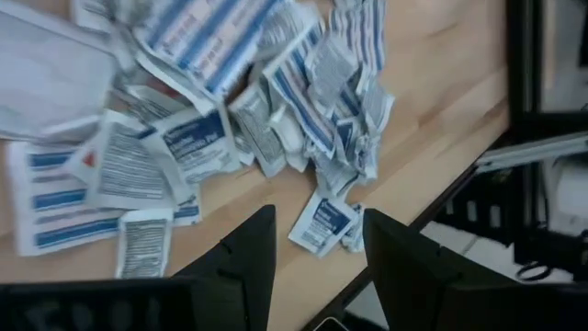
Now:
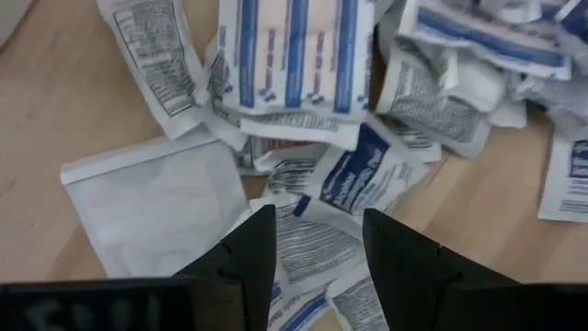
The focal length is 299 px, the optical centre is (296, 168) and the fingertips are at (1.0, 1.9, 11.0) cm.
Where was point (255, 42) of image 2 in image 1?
[179, 16]
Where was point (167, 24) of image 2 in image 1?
out of view
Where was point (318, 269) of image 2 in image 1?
[127, 193]
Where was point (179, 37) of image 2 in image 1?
out of view
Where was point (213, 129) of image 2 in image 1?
[113, 43]
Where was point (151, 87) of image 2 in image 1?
out of view
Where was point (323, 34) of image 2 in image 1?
[222, 43]
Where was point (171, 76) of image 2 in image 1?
out of view
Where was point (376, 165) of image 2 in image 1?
[210, 141]
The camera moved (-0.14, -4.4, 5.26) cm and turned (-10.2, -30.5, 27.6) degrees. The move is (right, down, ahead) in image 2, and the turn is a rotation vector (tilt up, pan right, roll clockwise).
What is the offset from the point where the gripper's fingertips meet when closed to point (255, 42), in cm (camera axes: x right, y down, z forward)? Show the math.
Match in image 1: (179, 16)
Lens distortion: small
Corrected for the turn = (179, 16) rotated by (10.2, 30.5, -27.6) degrees = (268, 2)
Disparity in y = 2 − 42 = -40 px
Pixels from centre = 2 − 168 = -166 px
Depth = (focal length × move down − pixels from centre × move ahead) ÷ disparity = (299 × (-4.4) − (-166) × 5.26) ÷ (-40) = (-1315.6 − (-873.16)) ÷ (-40) = -442.44 ÷ (-40) = 11.1 cm
Right of the camera = (x − centre x) × depth ÷ focal length = (255 − 296) × 11.1 ÷ 299 = -1.5 cm
Down from the camera = (y − centre y) × depth ÷ focal length = (42 − 168) × 11.1 ÷ 299 = -4.7 cm
Offset = (right, down, depth) − fingertips = (-1.5, -4.7, 11.1) − (1.0, 1.9, 11.0) = (-2.5, -6.6, 0.1) cm
Between the fingers? no
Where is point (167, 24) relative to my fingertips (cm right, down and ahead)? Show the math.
Match in image 1: out of view, so can't triangulate
Depth ≈ 11.0 cm
Right of the camera = (x − centre x) × depth ÷ focal length = (167 − 296) × 11.0 ÷ 299 = -4.7 cm
Down from the camera = (y − centre y) × depth ÷ focal length = (24 − 168) × 11.0 ÷ 299 = -5.3 cm
Offset = (right, down, depth) − fingertips = (-4.7, -5.3, 11.0) − (1.0, 1.9, 11.0) = (-5.7, -7.2, 0.0) cm
Between the fingers? no
